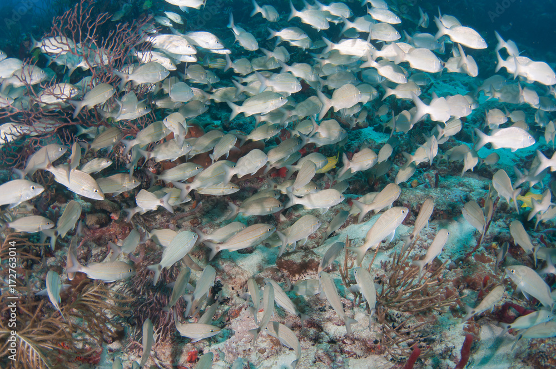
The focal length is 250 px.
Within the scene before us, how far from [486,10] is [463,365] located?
1058 inches

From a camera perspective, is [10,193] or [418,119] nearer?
[10,193]

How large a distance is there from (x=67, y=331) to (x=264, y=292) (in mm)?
2453

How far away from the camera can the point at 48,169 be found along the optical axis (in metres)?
3.04

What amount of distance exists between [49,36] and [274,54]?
5.98 meters

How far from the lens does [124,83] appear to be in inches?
165

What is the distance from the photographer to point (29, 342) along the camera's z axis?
8.10 ft

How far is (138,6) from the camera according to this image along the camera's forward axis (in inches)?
452

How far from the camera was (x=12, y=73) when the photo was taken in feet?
17.8

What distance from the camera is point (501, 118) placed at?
486 centimetres

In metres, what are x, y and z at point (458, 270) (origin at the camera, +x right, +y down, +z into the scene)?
(2.56, 1.22, 3.59)

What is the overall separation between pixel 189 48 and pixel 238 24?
1136 cm

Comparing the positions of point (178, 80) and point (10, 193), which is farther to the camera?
point (178, 80)

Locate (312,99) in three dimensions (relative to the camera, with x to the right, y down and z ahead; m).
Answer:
(0.59, -1.46, 4.38)

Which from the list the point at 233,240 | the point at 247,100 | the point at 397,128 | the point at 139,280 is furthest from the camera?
the point at 397,128

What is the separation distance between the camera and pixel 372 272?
11.5ft

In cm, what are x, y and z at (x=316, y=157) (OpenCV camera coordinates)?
(60, -42, 395)

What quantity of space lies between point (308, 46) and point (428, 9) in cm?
1415

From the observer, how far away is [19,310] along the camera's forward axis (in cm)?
285

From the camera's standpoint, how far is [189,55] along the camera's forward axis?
6.56 m

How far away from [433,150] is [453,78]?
497 inches

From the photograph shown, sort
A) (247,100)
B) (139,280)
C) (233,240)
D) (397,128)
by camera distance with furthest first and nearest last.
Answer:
(397,128) → (247,100) → (139,280) → (233,240)

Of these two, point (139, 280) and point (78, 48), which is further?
point (78, 48)
